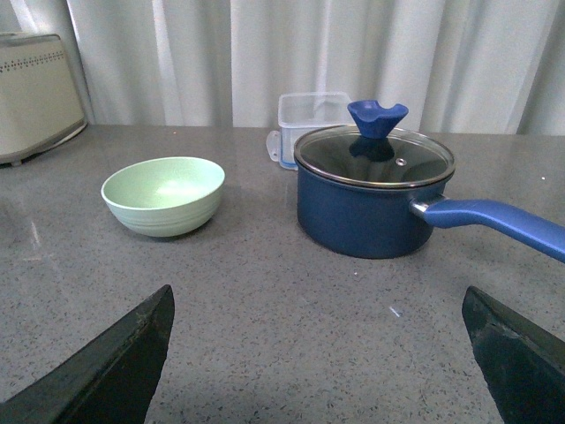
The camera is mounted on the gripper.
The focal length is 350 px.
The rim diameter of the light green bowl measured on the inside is 13 centimeters.
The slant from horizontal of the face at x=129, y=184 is 67 degrees.
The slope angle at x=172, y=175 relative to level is 71 degrees.
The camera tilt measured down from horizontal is 30 degrees.
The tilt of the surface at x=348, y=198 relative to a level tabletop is 85 degrees.
